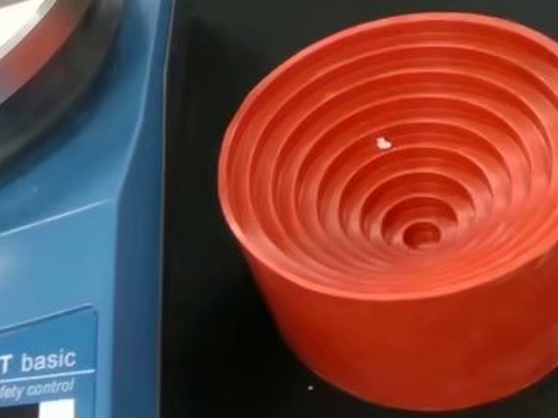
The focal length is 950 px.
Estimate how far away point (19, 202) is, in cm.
25.3
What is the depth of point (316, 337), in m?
0.236
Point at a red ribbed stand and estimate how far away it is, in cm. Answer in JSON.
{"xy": [415, 181], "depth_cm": 26.9}
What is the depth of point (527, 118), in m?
0.244
